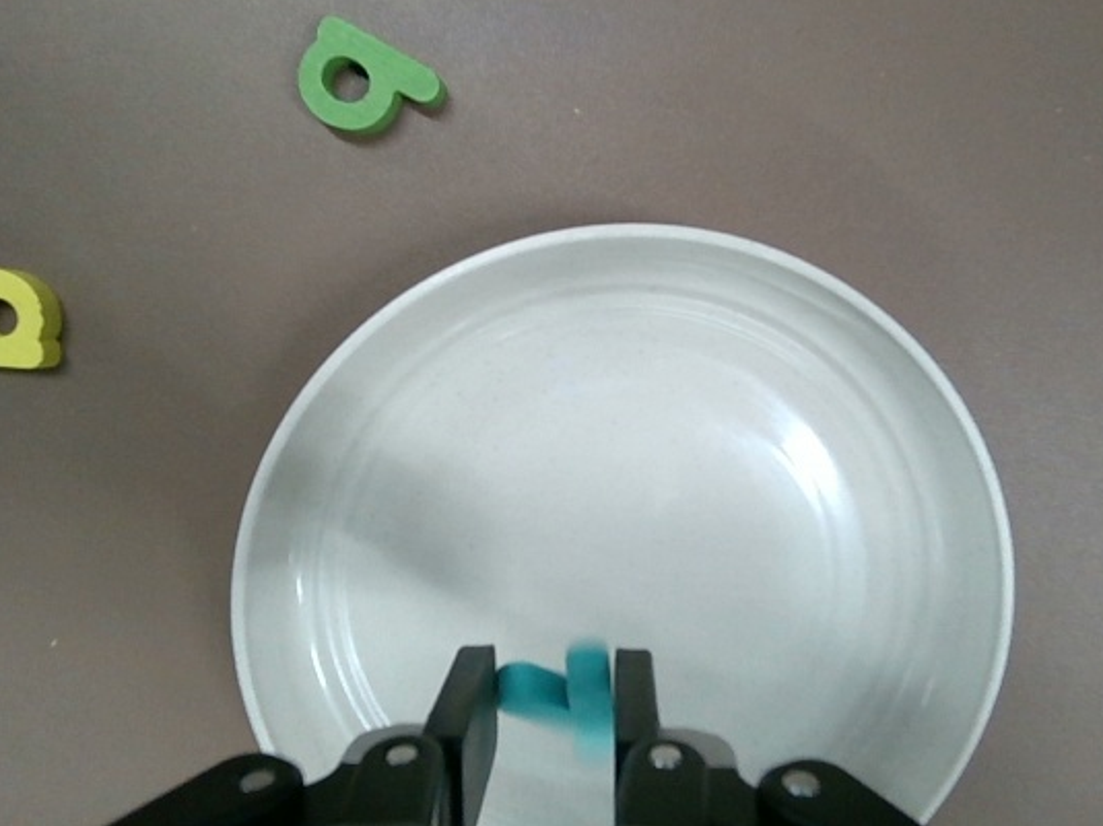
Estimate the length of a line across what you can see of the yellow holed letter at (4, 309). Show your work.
Physical size ≈ 2.5 cm
Edge pixels: (4, 270), (4, 367)
Size in the image = 367 − 270 = 97 px
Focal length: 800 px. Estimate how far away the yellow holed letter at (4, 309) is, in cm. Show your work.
Depth = focal length × physical size ÷ size in the image = 800 × 2.5 ÷ 97 = 20.6 cm
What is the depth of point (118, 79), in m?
0.200
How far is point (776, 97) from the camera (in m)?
0.210
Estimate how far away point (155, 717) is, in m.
0.225
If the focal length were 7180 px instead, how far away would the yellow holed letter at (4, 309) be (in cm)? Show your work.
Depth = focal length × physical size ÷ size in the image = 7180 × 2.5 ÷ 97 = 185.1 cm
